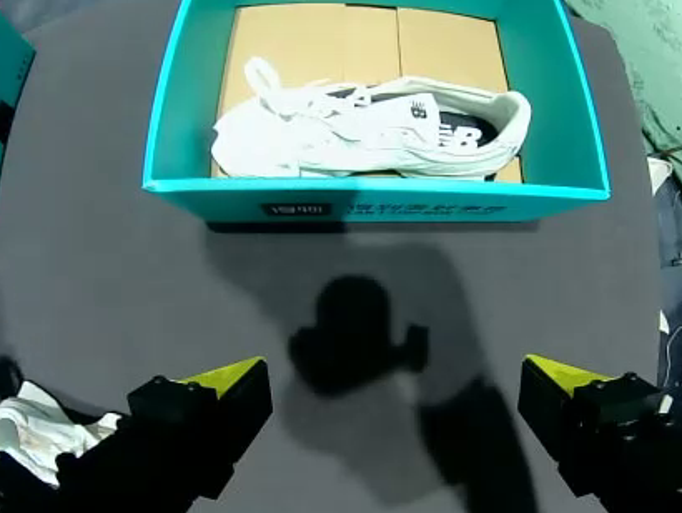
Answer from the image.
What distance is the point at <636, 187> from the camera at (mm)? 386 millimetres
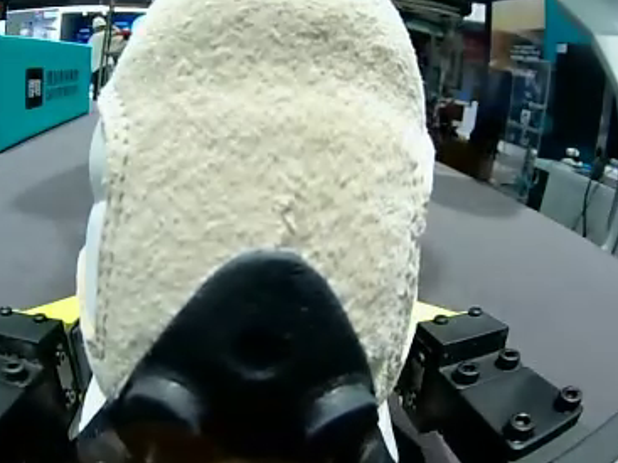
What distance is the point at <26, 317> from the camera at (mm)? 70 millimetres
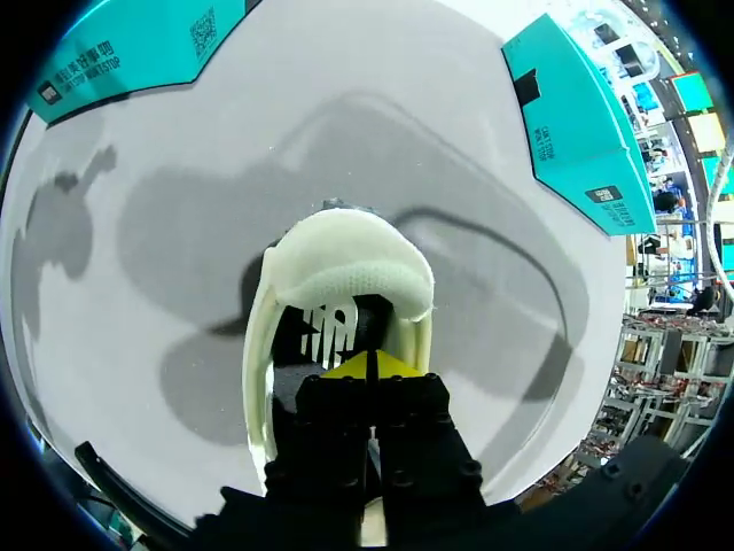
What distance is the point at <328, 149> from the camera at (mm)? 172 millimetres
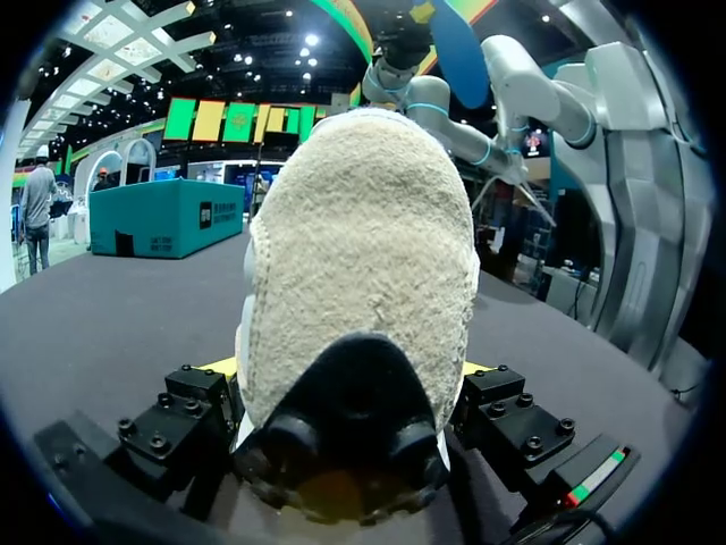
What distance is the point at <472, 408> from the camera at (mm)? 63 millimetres
